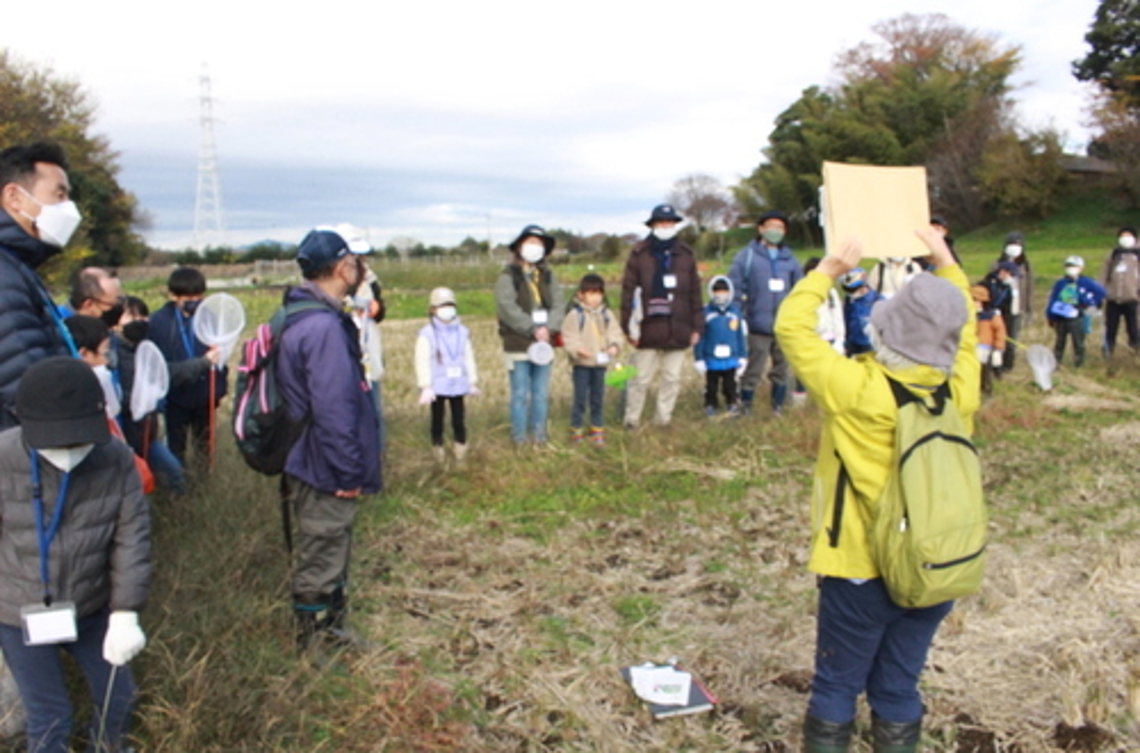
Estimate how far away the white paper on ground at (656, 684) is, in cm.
355.9
